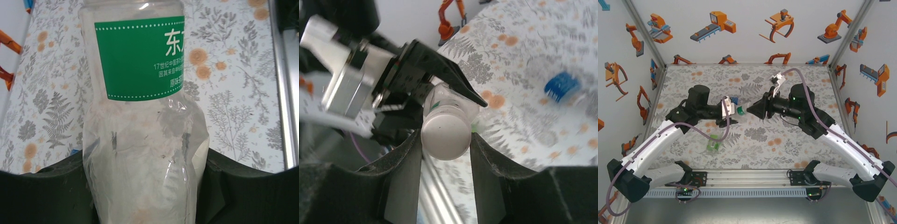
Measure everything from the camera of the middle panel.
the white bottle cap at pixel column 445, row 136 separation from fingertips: 11 mm
